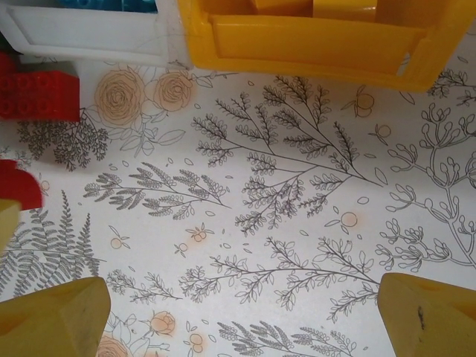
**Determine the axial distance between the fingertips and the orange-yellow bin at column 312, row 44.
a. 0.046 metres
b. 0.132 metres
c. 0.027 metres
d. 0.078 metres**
d. 0.078 metres

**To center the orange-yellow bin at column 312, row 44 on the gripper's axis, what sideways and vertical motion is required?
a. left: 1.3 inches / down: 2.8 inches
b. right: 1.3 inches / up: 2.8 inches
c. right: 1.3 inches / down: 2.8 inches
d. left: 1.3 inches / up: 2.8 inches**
b. right: 1.3 inches / up: 2.8 inches

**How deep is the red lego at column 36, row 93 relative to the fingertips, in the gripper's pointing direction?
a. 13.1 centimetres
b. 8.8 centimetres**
a. 13.1 centimetres

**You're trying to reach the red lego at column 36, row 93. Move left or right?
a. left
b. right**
a. left

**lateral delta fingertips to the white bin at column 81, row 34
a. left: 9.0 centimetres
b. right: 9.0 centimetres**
a. left: 9.0 centimetres

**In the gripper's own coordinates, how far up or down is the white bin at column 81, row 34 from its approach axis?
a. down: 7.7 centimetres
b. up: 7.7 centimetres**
b. up: 7.7 centimetres

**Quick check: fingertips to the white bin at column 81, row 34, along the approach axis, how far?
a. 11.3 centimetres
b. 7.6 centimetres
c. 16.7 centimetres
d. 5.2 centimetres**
a. 11.3 centimetres

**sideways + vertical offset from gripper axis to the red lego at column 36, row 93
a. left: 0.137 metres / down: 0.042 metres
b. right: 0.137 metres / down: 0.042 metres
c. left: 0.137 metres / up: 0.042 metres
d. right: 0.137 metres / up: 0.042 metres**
c. left: 0.137 metres / up: 0.042 metres

